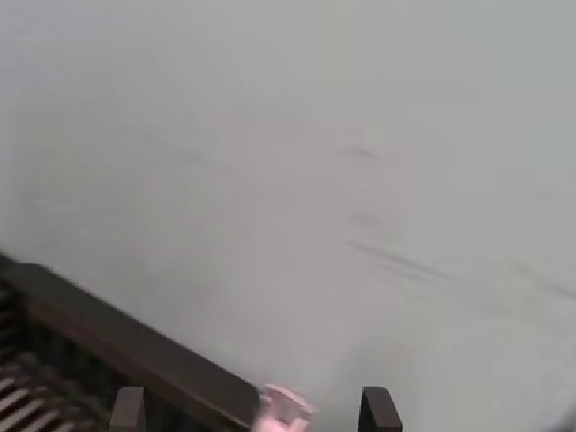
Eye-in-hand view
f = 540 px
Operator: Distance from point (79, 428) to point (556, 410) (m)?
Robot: 0.304 meters.
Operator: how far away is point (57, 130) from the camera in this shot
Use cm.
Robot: 46.6 centimeters.
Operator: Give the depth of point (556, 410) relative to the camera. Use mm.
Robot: 322 millimeters.
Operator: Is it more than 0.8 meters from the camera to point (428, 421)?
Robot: No.
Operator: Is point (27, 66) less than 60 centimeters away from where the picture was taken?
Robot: Yes.
